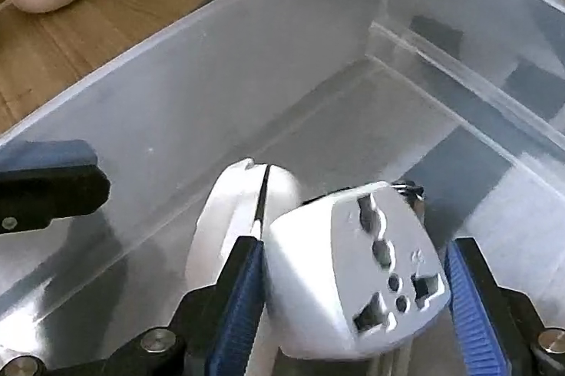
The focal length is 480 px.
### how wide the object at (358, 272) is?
1.7 in

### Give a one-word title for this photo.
Grasping

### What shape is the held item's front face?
It is roughly a square with rounded corners.

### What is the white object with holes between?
It is between the gripper's two blue-padded fingers.

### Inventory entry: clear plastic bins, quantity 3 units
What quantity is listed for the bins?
3 units

